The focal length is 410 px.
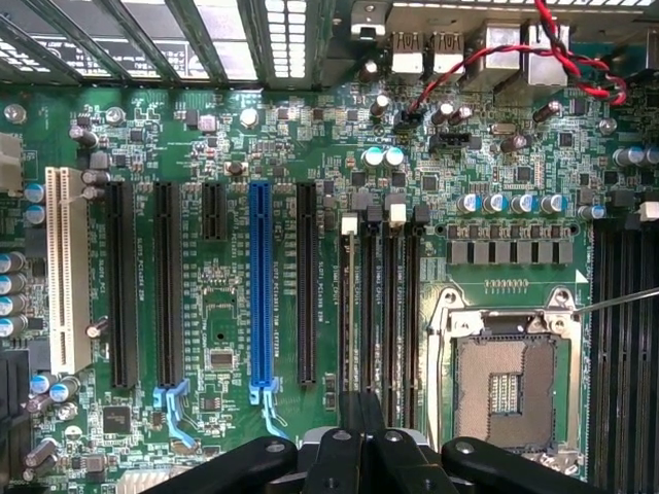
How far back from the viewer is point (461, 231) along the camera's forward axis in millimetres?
193

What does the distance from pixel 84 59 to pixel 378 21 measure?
0.124 metres

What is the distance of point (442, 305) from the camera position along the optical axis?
19.3cm

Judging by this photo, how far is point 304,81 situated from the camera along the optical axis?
176mm

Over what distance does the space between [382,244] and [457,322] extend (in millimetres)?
51

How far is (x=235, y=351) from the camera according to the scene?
0.616 ft

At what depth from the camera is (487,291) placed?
0.640 feet

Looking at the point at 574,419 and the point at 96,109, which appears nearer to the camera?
the point at 96,109

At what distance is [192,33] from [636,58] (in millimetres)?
184

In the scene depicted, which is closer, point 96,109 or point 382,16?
point 382,16

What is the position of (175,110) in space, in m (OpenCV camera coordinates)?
(-0.069, -0.063, 0.181)

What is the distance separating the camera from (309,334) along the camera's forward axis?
7.26 inches

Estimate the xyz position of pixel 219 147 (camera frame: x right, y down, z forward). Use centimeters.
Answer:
(-4.9, -4.7, 18.3)

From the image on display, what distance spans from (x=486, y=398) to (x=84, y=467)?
7.52 inches

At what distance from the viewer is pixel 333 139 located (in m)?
0.187

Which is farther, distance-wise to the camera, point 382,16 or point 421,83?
point 421,83

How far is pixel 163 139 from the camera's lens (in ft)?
0.594
